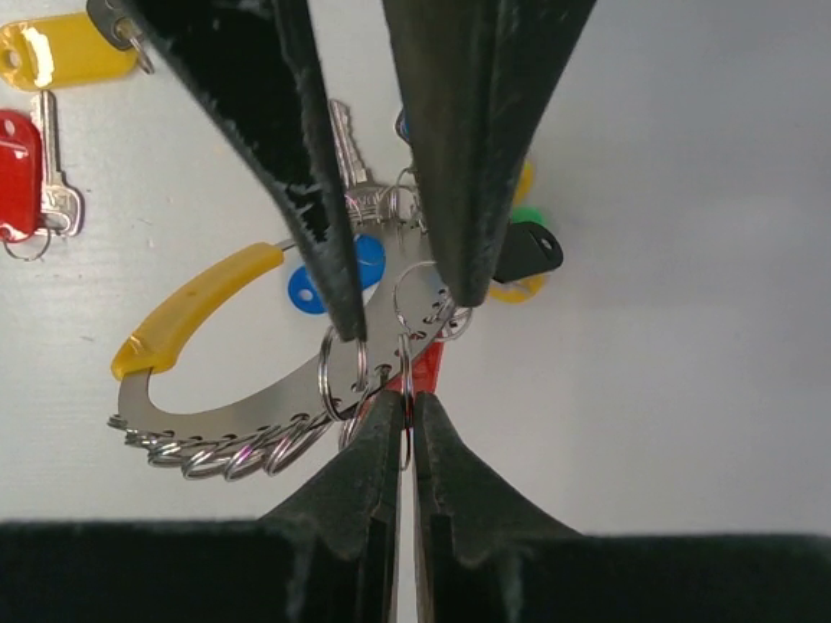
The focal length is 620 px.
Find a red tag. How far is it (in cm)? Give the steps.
Location: (7, 169)
Endpoints: (7, 110), (7, 240)
Apparent size = 240 - 110 = 130 px
True size ≈ 4.8 cm
Depth = focal length * true size / apparent size = 620 * 4.8 / 130 = 22.9 cm
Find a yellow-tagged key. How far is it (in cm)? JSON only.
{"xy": [51, 51], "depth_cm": 21.1}
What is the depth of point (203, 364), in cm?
26.8
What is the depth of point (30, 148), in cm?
22.3
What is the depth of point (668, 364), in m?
0.291
